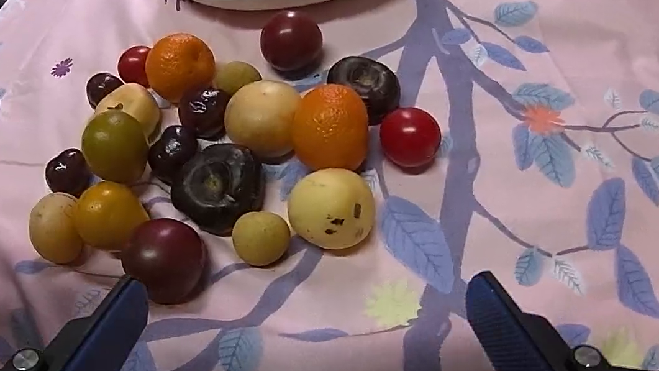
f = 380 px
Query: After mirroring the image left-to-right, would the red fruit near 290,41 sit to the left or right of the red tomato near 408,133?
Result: Right
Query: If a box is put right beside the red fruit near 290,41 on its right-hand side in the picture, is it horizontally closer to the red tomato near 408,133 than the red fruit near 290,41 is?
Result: Yes
